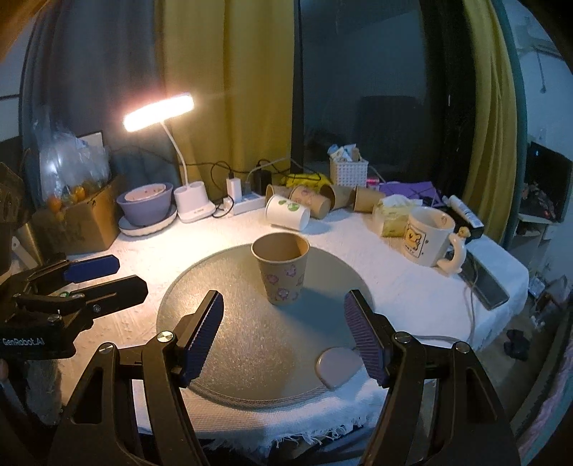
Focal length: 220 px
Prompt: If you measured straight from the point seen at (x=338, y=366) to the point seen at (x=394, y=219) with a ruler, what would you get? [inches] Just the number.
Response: 12.9

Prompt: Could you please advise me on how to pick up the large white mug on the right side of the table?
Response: Please grip it by its handle or around its body, and keep it level in case there is something inside.

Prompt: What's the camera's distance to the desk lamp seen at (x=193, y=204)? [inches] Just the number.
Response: 22.3

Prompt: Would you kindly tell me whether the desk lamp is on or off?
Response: It is switched on.

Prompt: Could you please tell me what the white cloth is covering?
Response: The white cloth is spread over the table.

